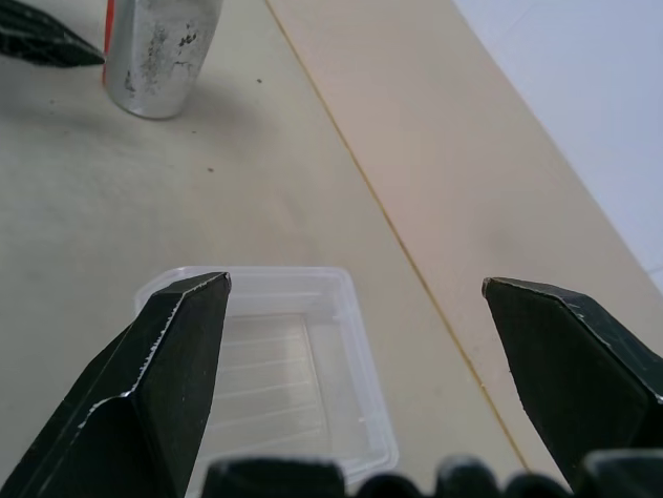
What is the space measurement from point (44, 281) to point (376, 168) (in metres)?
0.24

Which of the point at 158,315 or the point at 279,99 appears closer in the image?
the point at 158,315

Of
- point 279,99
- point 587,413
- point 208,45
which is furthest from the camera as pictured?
point 279,99

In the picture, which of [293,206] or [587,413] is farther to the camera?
[293,206]

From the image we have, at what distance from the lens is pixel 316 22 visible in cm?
39.9

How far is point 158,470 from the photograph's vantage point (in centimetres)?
6.3

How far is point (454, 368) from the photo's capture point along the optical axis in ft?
0.86

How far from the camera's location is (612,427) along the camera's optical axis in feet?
0.21

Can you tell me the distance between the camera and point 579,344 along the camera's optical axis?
69 mm

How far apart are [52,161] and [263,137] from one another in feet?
0.43

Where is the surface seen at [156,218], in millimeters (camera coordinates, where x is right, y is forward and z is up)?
(-92, 217, 16)

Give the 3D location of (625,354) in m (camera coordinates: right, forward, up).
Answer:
(0.045, 0.063, -0.016)

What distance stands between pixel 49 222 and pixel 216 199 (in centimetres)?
8.4

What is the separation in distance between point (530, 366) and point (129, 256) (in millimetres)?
182

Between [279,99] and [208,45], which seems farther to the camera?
[279,99]

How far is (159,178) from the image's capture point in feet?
0.75

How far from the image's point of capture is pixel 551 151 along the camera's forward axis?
0.53m

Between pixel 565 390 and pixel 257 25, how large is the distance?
0.37m

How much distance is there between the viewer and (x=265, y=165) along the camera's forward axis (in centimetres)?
27.6

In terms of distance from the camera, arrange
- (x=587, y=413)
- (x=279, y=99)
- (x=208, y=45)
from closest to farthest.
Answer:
(x=587, y=413), (x=208, y=45), (x=279, y=99)

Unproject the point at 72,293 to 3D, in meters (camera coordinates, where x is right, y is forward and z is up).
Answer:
(-0.113, 0.178, -0.020)

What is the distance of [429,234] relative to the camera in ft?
1.06

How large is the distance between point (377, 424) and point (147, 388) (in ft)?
0.57
